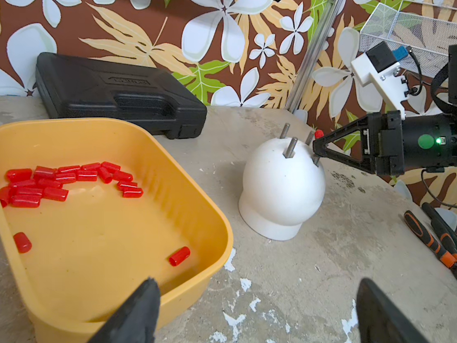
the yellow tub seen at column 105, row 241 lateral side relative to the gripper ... Left
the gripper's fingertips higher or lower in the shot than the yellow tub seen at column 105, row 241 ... Lower
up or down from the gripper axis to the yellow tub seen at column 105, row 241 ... Down
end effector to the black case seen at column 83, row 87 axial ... 0.331 metres
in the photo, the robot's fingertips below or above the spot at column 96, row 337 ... Above
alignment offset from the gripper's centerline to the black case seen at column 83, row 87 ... Left 0.259 metres and down 0.035 metres
